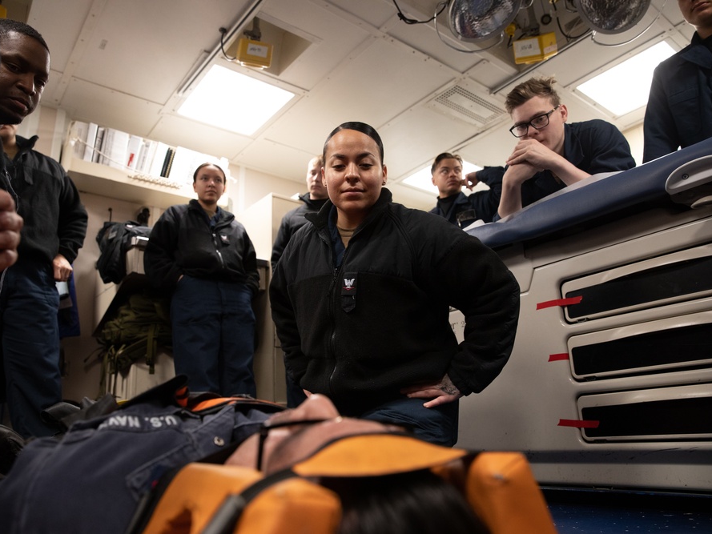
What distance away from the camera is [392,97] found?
13.9 ft

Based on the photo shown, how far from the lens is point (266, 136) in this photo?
473 cm

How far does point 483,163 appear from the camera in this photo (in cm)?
549

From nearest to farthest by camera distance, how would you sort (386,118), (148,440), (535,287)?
(148,440)
(535,287)
(386,118)

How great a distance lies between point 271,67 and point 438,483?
383cm

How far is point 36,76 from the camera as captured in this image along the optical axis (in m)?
1.38

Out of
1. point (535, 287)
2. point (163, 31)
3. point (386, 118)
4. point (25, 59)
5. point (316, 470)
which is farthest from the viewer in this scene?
point (386, 118)

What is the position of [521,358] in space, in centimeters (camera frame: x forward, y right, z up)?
(191, 62, -34)

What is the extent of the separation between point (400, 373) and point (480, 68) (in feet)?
10.8

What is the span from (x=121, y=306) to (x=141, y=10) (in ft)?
6.43

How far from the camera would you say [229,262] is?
3200 mm

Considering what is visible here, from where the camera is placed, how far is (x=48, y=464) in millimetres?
636

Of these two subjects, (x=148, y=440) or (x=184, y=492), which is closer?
(x=184, y=492)

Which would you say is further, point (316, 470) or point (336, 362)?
point (336, 362)

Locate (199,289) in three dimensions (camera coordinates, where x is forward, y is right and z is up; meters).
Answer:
(3.07, -0.96, -0.14)

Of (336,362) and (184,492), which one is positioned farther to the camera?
(336,362)

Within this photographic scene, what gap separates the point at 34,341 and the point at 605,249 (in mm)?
2392

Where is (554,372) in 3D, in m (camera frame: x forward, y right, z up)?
(1.81, 0.70, -0.37)

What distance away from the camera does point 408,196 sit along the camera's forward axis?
6.09 metres

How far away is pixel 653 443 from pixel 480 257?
0.78 m

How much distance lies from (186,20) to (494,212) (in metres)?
2.39

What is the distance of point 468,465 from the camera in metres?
0.58

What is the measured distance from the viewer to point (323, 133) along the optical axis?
474 centimetres
